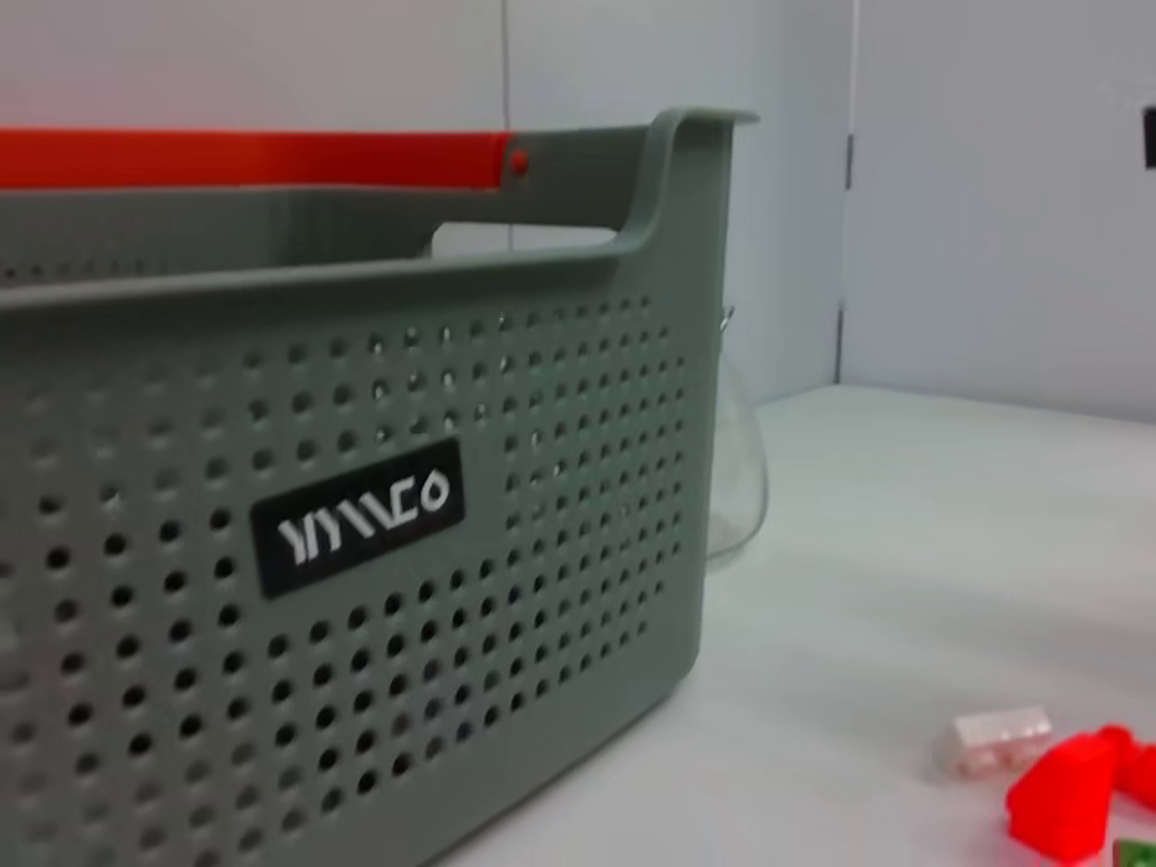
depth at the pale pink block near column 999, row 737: 0.331 meters
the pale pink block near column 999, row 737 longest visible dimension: 0.033 meters
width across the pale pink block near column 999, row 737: 0.017 meters
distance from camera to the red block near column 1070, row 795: 0.288 meters
